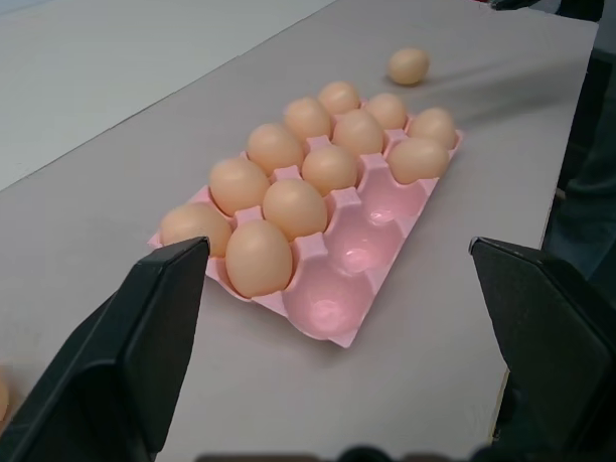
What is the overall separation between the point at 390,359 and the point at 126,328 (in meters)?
0.18

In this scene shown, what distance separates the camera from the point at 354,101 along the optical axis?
13.52 inches

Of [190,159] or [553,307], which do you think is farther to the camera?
[190,159]

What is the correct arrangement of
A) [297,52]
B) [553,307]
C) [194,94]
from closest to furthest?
[553,307] → [194,94] → [297,52]

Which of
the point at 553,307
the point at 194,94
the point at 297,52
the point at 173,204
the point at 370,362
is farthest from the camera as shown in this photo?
the point at 297,52

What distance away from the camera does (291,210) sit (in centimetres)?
23.4

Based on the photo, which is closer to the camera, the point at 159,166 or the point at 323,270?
the point at 323,270

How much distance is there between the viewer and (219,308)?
9.34 inches

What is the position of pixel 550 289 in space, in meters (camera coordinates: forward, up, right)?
(0.073, -0.011, 0.045)

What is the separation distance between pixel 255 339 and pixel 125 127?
10.13 inches

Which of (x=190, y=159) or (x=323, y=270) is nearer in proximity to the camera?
(x=323, y=270)

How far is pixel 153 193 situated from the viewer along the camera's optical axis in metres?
0.30

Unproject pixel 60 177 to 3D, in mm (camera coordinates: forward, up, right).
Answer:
(315, 43, -200)

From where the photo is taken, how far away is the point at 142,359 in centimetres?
6.3

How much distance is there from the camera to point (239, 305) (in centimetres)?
23.9

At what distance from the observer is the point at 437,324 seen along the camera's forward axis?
23.2 cm

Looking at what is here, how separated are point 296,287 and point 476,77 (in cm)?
37.2

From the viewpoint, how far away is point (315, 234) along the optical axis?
9.15 inches

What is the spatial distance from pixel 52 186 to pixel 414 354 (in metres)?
0.29

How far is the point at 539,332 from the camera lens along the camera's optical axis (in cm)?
7.7

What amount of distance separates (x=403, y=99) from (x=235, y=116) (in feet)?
0.57

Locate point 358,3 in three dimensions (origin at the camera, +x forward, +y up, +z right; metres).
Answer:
(0.633, 0.368, 0.082)

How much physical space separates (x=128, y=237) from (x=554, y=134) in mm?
386
